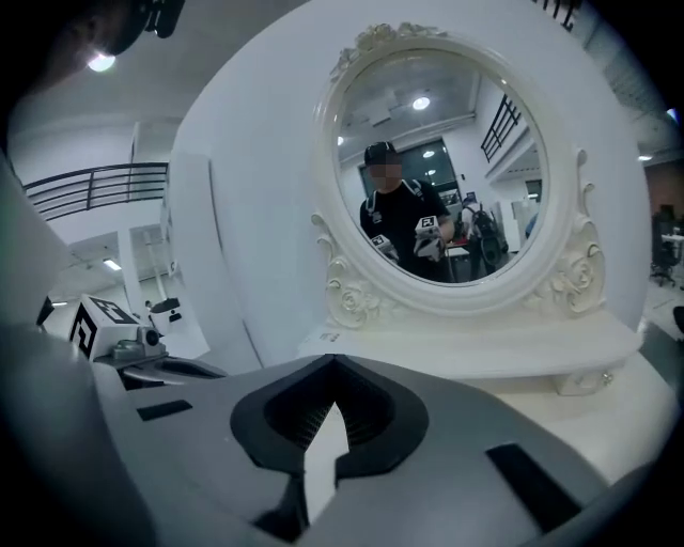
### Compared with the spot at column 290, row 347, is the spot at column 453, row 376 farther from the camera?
Nope

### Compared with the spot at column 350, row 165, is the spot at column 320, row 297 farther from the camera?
Yep

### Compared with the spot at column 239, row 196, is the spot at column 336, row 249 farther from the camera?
Nope

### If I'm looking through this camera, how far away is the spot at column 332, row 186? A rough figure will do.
Roughly 0.36 metres

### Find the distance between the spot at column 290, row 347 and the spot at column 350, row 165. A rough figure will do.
Roughly 0.72 metres

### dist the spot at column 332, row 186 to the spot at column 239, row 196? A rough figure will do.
Roughly 0.53 metres

